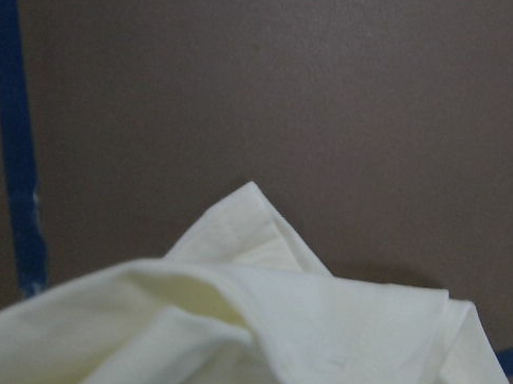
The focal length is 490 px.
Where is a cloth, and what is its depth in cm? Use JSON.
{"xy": [229, 334], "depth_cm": 16.0}
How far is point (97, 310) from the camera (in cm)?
16.4
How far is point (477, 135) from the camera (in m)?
0.211
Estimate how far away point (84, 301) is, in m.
0.165
